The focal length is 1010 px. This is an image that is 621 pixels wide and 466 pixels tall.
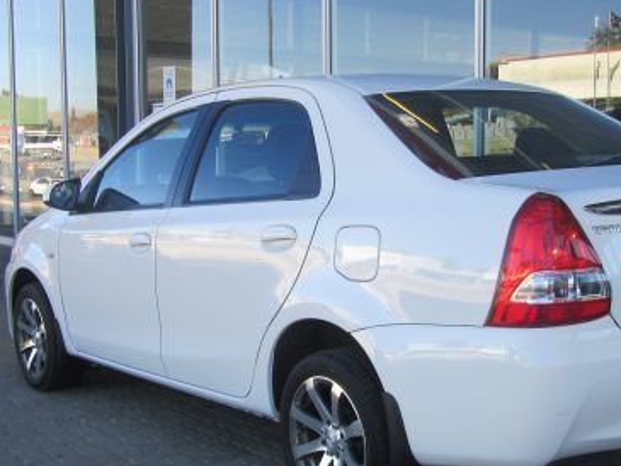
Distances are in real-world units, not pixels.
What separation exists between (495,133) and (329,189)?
698mm

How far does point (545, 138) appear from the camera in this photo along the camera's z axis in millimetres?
3937

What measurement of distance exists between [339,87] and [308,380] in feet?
3.86

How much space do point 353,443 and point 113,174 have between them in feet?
7.63

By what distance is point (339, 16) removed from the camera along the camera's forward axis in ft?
28.3

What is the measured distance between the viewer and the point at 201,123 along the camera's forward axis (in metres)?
4.77

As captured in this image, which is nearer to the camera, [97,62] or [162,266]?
[162,266]

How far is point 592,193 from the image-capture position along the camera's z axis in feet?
10.6

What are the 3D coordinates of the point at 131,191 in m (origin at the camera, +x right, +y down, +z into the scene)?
(-0.89, -0.21, 5.14)

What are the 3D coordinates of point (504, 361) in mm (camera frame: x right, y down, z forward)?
(603, 399, 3103)

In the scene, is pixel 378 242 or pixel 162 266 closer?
pixel 378 242

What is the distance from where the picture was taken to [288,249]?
3913mm

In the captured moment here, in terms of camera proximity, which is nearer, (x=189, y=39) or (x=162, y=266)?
(x=162, y=266)

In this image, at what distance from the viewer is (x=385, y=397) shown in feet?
11.4

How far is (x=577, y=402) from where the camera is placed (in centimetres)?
309

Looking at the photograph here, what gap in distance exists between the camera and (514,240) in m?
3.13

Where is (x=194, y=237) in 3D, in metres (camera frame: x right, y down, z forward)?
(-0.50, 0.02, 4.46)

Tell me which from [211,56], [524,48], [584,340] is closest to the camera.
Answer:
[584,340]

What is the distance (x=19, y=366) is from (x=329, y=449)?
3.30 metres

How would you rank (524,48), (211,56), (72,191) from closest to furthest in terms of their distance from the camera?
(72,191) → (524,48) → (211,56)

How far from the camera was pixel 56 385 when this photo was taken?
19.8ft

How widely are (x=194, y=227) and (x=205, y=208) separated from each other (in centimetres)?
9

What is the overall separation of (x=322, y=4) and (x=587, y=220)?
233 inches
